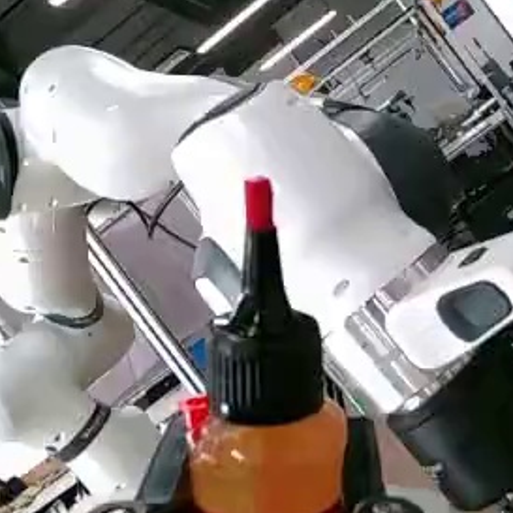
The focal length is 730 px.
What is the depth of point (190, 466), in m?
0.132
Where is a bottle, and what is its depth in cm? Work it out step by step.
Location: (265, 459)
Endpoints: (211, 408), (339, 408)
Size in pixels = 339 − 211 = 128 px
Physical size ≈ 2.3 cm
Distance = focal length × physical size / size in pixels = 730 × 2.3 / 128 = 13.1 cm
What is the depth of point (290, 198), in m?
0.384
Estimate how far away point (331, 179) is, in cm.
38.9
